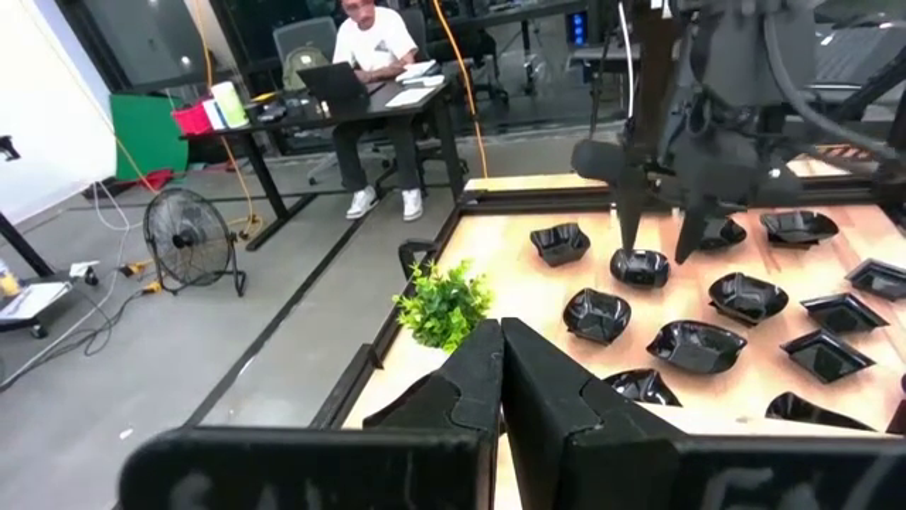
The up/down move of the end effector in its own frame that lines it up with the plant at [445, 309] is 18.6 centimetres down.
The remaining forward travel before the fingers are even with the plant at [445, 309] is 39.7 centimetres.
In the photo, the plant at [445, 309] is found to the left of the gripper.
